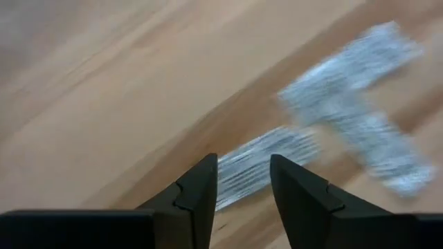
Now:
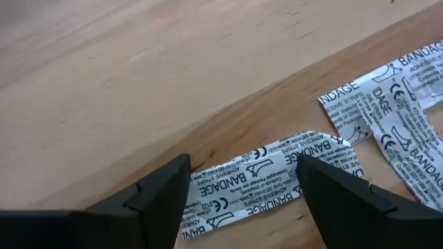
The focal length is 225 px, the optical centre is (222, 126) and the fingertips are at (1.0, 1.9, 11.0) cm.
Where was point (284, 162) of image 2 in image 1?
[262, 154]
